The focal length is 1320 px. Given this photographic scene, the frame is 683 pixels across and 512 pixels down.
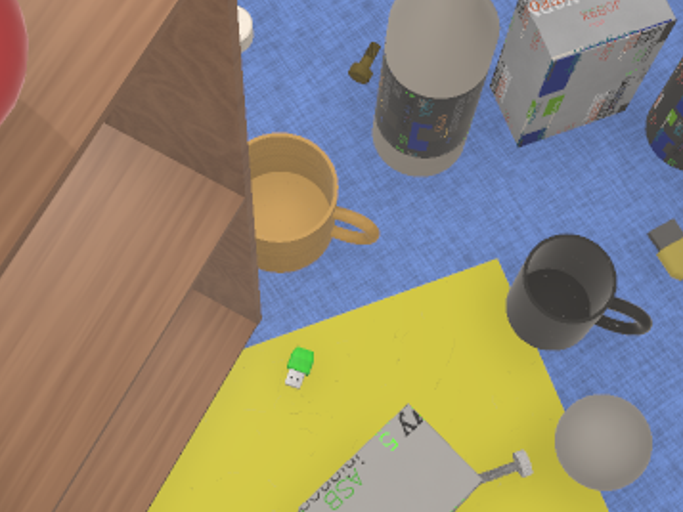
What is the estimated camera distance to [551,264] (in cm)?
102.8

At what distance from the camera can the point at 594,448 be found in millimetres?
934

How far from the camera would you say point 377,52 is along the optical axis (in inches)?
42.79

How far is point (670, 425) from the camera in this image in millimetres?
1009

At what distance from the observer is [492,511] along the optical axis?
983 millimetres

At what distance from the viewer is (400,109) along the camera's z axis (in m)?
0.960

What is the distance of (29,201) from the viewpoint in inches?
17.81

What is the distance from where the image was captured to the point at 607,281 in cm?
97.4

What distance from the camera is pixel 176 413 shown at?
0.990m
